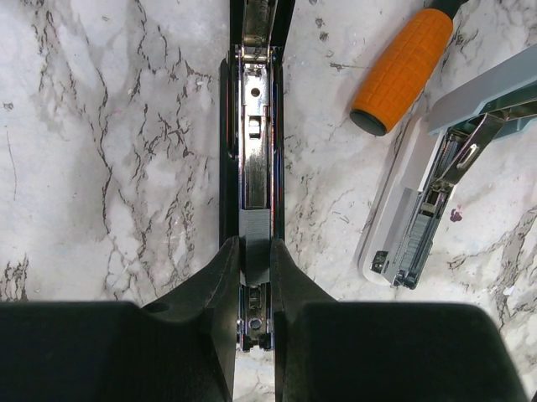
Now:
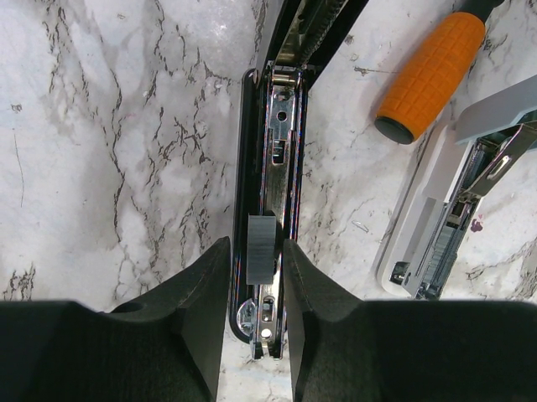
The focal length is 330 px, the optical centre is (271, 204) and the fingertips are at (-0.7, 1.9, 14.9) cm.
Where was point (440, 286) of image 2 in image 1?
[417, 274]
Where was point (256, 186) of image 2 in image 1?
[235, 171]
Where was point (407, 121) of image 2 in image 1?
[379, 113]
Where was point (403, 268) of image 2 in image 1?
[383, 257]
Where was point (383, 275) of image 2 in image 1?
[364, 265]
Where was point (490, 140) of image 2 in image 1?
[462, 131]
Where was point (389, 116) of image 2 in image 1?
[362, 109]
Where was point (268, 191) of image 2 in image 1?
[246, 174]
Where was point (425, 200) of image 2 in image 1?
[403, 190]
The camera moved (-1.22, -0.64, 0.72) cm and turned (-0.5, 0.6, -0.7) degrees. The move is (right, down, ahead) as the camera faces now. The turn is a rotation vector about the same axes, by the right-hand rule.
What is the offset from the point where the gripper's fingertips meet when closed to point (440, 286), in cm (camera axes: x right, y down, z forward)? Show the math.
In image 1: (417, 274)
Lens distortion: small
With the camera's turn undone = (417, 274) rotated by (0.5, -0.6, 0.7) degrees = (412, 272)
Disparity in x = 412 − 440 = -28 px
Pixels from centre = 412 − 271 = 141 px
Depth = (focal length × move right − pixels from centre × move ahead) ÷ disparity = (330 × (-1.22) − 141 × 0.72) ÷ (-28) = (-402.6 − 101.52) ÷ (-28) = -504.12 ÷ (-28) = 18.0 cm
Right of the camera = (x − centre x) × depth ÷ focal length = (440 − 271) × 18.0 ÷ 330 = 9.2 cm
Down from the camera = (y − centre y) × depth ÷ focal length = (286 − 204) × 18.0 ÷ 330 = 4.5 cm
From the fingertips = (right, down, depth) − fingertips = (9.2, 4.5, 18.0) − (-0.7, 1.9, 14.9) = (9.9, 2.6, 3.1) cm
Would the fingertips close on that exact spot? no
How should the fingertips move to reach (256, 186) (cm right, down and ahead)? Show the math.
In image 1: (235, 171)
Lens distortion: small
With the camera's turn undone = (235, 171) rotated by (0.5, -0.6, 0.7) degrees = (232, 168)
Disparity in x = 232 − 256 = -24 px
Pixels from centre = 232 − 271 = -39 px
Depth = (focal length × move right − pixels from centre × move ahead) ÷ disparity = (330 × (-1.22) − (-39) × 0.72) ÷ (-24) = (-402.6 − (-28.08)) ÷ (-24) = -374.52 ÷ (-24) = 15.6 cm
Right of the camera = (x − centre x) × depth ÷ focal length = (256 − 271) × 15.6 ÷ 330 = -0.7 cm
Down from the camera = (y − centre y) × depth ÷ focal length = (186 − 204) × 15.6 ÷ 330 = -0.9 cm
From the fingertips = (right, down, depth) − fingertips = (-0.7, -0.9, 15.6) − (-0.7, 1.9, 14.9) = (0.0, -2.8, 0.7) cm
Would the fingertips close on that exact spot? no
